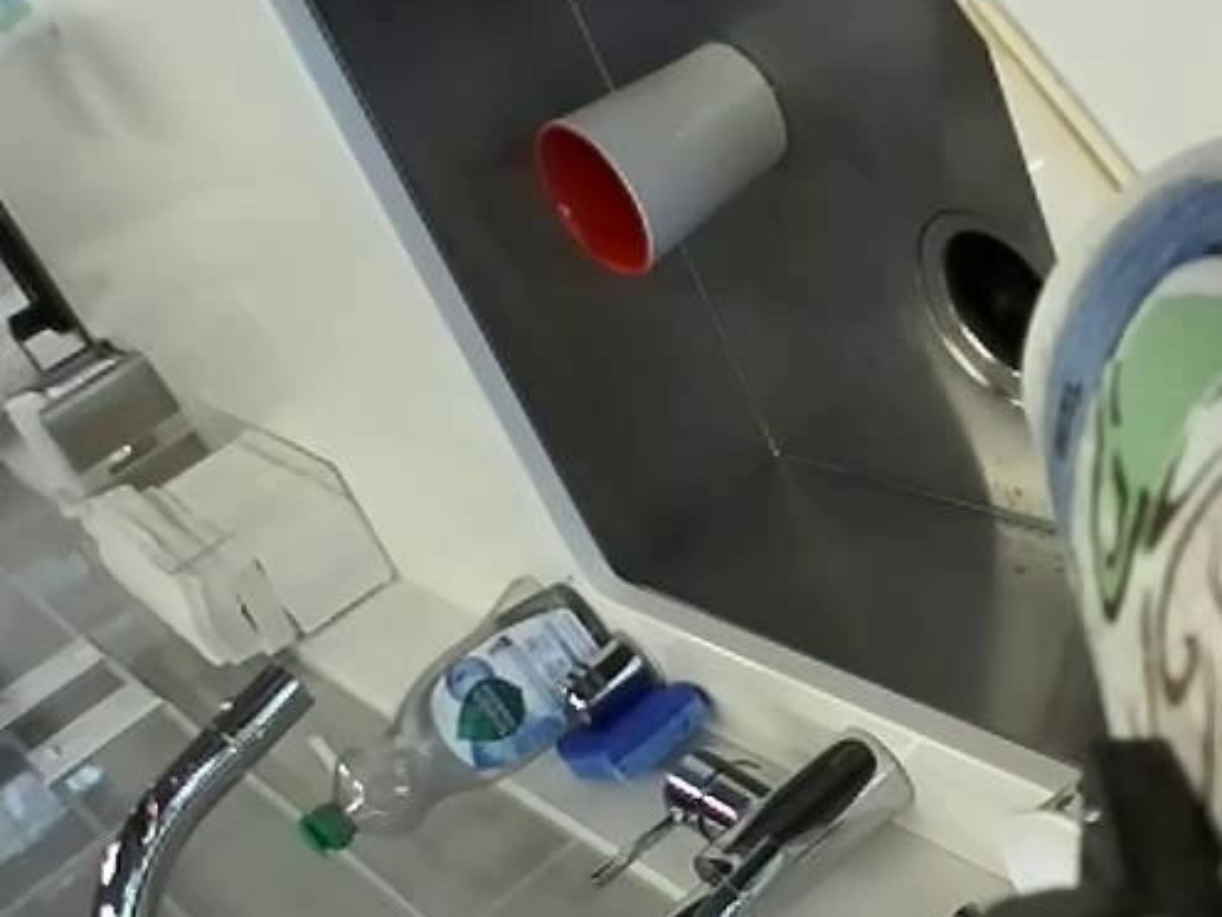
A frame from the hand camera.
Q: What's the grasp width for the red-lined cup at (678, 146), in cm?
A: About 8.3 cm.
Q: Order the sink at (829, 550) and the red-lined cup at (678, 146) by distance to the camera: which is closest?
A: That would be the red-lined cup.
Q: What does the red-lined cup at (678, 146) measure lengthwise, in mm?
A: I make the red-lined cup at (678, 146) about 135 mm.
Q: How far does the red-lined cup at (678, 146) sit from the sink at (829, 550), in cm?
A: About 29.2 cm, straight-line.
